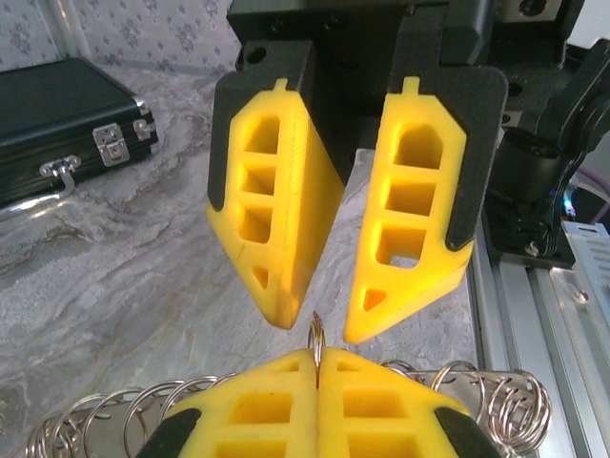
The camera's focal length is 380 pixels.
Tell me whether the black case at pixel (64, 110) is left or right of the end effector.
left
For the hand to aim right at the black case, up or down according to its camera?
up
If we only count the gripper's forward direction, how far is the black case from the fingertips?
about 31.4cm
